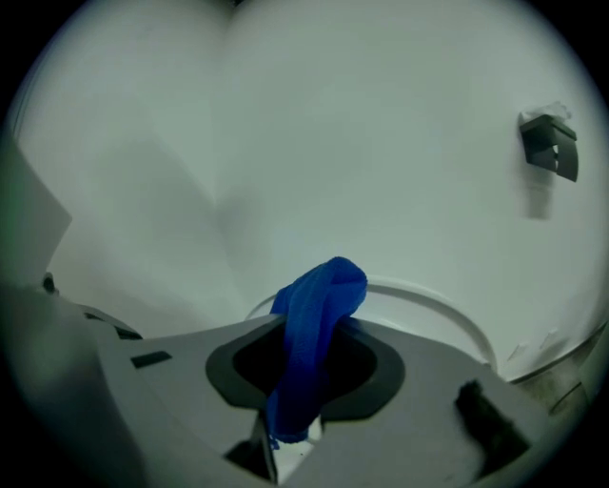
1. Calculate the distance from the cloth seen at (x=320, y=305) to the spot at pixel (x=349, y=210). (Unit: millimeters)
296 millimeters
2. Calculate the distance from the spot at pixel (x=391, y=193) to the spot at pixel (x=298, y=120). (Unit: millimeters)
312 millimeters
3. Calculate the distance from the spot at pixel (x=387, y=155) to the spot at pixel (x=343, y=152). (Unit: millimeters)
101 millimeters
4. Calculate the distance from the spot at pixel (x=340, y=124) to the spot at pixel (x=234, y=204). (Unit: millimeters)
437 millimeters
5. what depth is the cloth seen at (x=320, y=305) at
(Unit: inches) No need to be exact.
3 inches
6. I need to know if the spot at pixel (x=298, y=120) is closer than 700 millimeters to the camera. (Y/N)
Y
